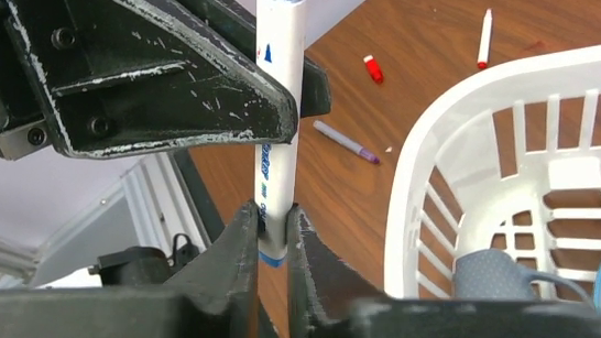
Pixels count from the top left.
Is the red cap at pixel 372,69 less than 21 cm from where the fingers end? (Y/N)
N
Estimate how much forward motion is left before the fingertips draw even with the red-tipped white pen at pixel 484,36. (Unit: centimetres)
Approx. 34.3 cm
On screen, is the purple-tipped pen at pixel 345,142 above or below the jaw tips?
Above
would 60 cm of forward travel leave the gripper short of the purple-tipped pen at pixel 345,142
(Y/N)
N
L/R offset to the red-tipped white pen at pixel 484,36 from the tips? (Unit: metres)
0.238 m to the right
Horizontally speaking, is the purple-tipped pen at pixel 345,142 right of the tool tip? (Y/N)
Y
